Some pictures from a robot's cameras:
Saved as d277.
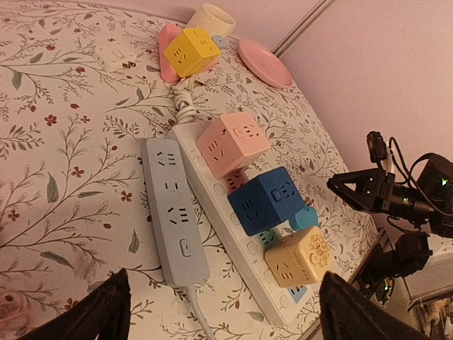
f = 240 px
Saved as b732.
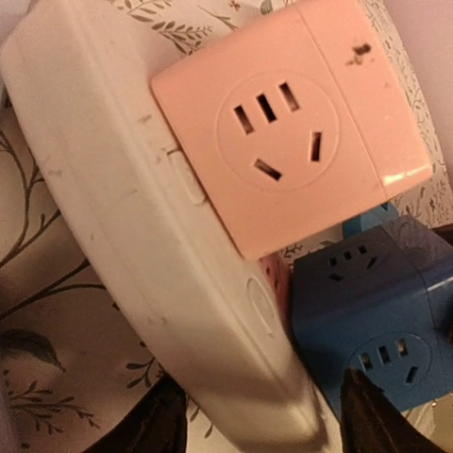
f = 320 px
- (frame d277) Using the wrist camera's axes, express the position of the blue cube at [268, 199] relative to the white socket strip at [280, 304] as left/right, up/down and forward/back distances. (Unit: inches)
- Left 0.9 inches, up 5.3 inches, back 0.2 inches.
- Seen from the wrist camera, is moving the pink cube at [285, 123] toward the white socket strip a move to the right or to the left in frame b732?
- Left.
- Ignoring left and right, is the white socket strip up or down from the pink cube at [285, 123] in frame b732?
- Down.
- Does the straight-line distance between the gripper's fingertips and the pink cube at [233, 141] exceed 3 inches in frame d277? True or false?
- True.
